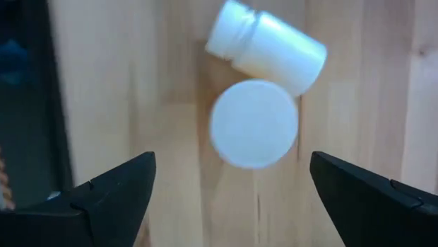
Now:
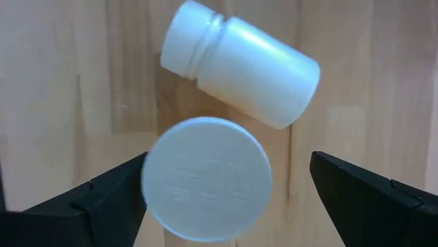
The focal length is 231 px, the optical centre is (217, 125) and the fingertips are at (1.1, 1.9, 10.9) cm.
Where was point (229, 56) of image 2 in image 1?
[261, 42]
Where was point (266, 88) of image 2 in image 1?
[287, 65]
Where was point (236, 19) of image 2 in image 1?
[265, 13]
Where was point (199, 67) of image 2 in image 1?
[238, 50]
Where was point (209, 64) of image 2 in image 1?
[244, 48]
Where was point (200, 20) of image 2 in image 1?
[239, 15]
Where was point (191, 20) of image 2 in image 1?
[233, 15]
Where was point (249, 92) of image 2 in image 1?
[274, 68]
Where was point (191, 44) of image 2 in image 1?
[232, 33]
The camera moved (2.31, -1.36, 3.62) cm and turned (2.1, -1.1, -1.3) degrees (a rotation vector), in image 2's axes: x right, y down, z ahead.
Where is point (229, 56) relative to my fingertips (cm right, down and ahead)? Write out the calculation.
Same point in image 1: (261, 42)
Lens distortion: small
Without the rotation = (261, 42) rotated by (-2.1, 1.1, 1.3) degrees = (267, 52)
Parallax in x = 267 - 229 = 38 px
Pixels from centre = 267 - 217 = 50 px
Depth = (focal length · move right - pixels from centre · move ahead) / parallax = (231 · 2.31 - 50 · 3.62) / 38 = (533.61 - 181) / 38 = 352.61 / 38 = 9.3 cm
Right of the camera = (x - centre x) · depth / focal length = (229 - 217) · 9.3 / 231 = 0.5 cm
Down from the camera = (y - centre y) · depth / focal length = (56 - 125) · 9.3 / 231 = -2.8 cm
Offset = (right, down, depth) - fingertips = (0.5, -2.8, 9.3) - (1.1, 1.9, 10.9) = (-0.6, -4.7, -1.6) cm
Between the fingers? no
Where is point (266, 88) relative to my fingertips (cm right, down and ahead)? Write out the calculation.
Same point in image 1: (287, 65)
Lens distortion: small
Without the rotation = (287, 65) rotated by (-2.1, 1.1, 1.3) degrees = (292, 75)
Parallax in x = 292 - 266 = 26 px
Pixels from centre = 292 - 217 = 75 px
Depth = (focal length · move right - pixels from centre · move ahead) / parallax = (231 · 2.31 - 75 · 3.62) / 26 = (533.61 - 271.5) / 26 = 262.11 / 26 = 10.1 cm
Right of the camera = (x - centre x) · depth / focal length = (266 - 217) · 10.1 / 231 = 2.1 cm
Down from the camera = (y - centre y) · depth / focal length = (88 - 125) · 10.1 / 231 = -1.6 cm
Offset = (right, down, depth) - fingertips = (2.1, -1.6, 10.1) - (1.1, 1.9, 10.9) = (1.0, -3.5, -0.8) cm
Between the fingers? no
